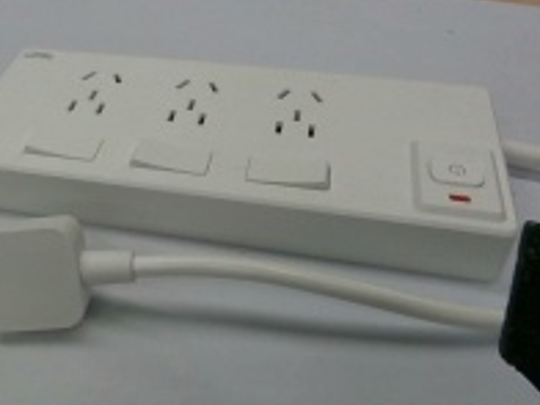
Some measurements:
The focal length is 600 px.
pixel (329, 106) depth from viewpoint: 25.4 centimetres
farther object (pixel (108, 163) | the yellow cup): not in this picture
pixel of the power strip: (232, 155)
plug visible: Y
